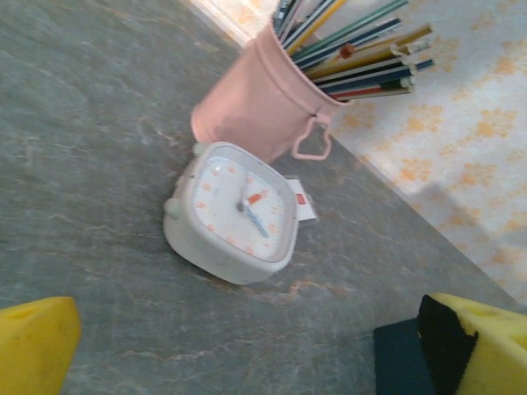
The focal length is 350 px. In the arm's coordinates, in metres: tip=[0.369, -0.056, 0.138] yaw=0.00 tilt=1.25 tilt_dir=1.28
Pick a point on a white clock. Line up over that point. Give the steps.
White clock: at (233, 211)
Spot straight below the gripper: (82, 381)
Error right in the image ~ 0.060 m
Error up in the image ~ 0.109 m
Image right, in the arm's axes = (cos(yaw), sin(yaw)) = (cos(0.00), sin(0.00)) = (1.000, 0.000)
Image up, in the arm's axes = (-sin(yaw), cos(yaw)) = (0.000, 1.000)
Move = error right * image right + error up * image up = 0.060 * (1.000, 0.000) + 0.109 * (0.000, 1.000) = (0.060, 0.109) m
New position = tip + move = (0.369, -0.056) + (0.060, 0.109) = (0.429, 0.053) m
Length of the move = sqrt(0.060**2 + 0.109**2) = 0.124 m
Lined up already (within 0.02 m)? 0.124 >= 0.02, so no
